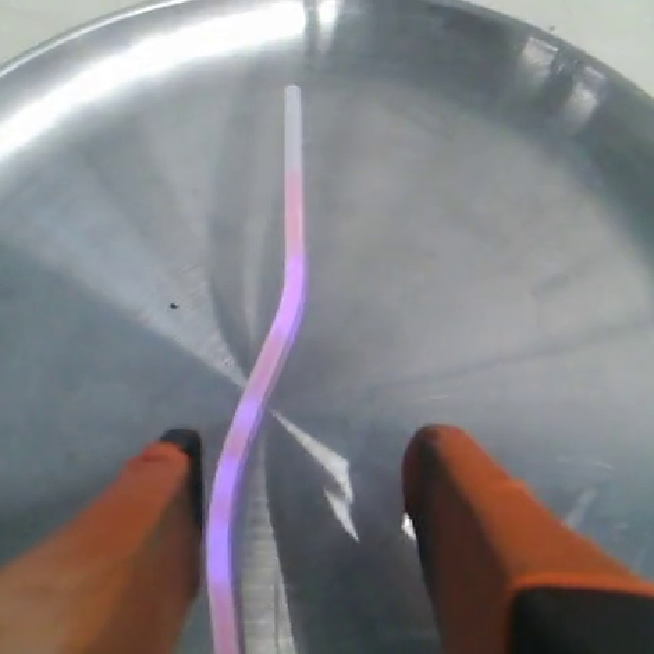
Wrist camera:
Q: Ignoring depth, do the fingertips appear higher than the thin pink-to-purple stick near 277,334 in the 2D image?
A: no
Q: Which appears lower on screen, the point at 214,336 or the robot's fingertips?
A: the robot's fingertips
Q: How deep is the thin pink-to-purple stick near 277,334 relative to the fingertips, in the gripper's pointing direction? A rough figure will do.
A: 6 cm
